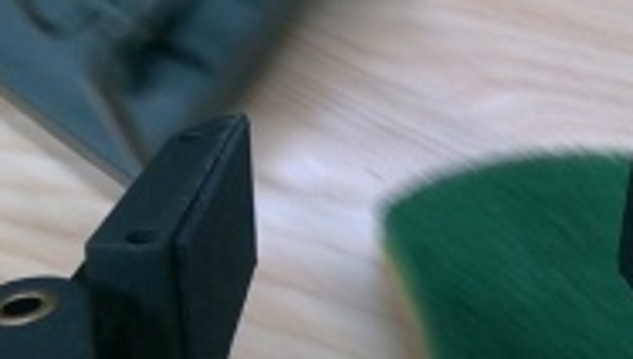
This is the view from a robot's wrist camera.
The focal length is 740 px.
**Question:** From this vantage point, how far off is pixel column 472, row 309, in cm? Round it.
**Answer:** Around 13 centimetres.

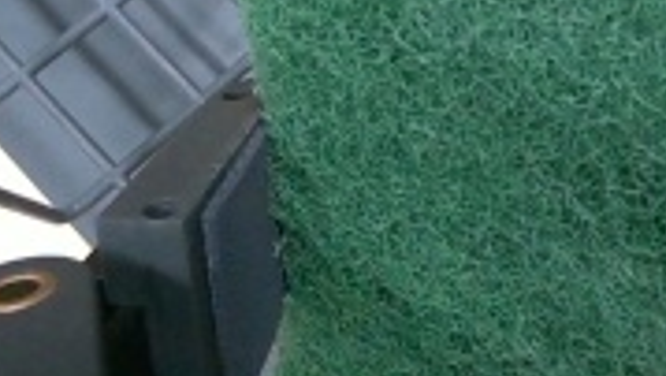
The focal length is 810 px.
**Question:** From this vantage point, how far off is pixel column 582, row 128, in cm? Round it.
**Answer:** Around 7 centimetres.

